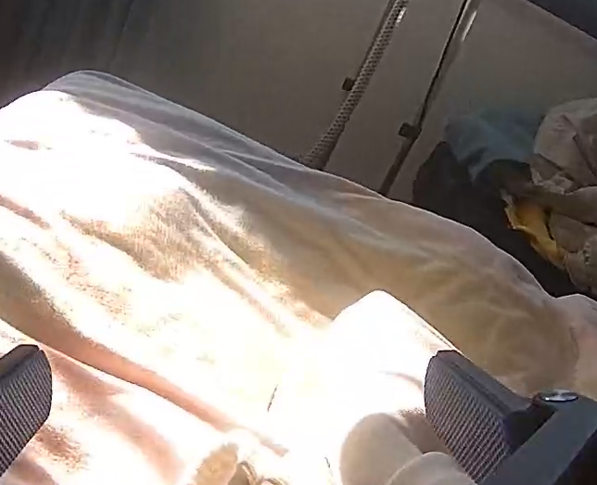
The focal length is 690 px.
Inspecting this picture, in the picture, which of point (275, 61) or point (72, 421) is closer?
point (72, 421)

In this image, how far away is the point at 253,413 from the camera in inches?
14.50

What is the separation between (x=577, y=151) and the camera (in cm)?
135.1

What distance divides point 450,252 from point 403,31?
1.18 metres

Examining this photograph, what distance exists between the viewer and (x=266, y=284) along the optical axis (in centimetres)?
46.7

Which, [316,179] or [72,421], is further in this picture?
[316,179]

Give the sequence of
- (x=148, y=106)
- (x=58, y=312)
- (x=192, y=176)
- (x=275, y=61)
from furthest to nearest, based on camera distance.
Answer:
(x=275, y=61)
(x=148, y=106)
(x=192, y=176)
(x=58, y=312)

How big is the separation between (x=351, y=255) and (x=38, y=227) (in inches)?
9.24

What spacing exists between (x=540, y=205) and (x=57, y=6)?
1282mm

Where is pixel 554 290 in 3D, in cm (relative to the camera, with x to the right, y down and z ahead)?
(47.4, 9.4, 122.5)

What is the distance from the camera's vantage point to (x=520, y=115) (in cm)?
154.6

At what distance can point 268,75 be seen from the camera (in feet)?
5.72

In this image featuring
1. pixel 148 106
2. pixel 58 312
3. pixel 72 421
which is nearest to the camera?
pixel 72 421

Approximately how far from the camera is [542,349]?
1.834 feet

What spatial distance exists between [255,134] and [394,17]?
0.63 m

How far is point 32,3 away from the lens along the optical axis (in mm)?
1661

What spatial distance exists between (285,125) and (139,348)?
1468mm

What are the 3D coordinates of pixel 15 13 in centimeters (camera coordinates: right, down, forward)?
(-75.0, -60.7, 167.2)

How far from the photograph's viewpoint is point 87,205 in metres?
0.43

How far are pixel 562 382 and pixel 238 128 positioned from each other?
137.6cm

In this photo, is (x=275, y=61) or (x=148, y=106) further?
(x=275, y=61)

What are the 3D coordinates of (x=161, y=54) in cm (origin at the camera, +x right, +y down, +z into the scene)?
(-35.9, -49.7, 176.8)

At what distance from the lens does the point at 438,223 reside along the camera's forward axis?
0.62 metres
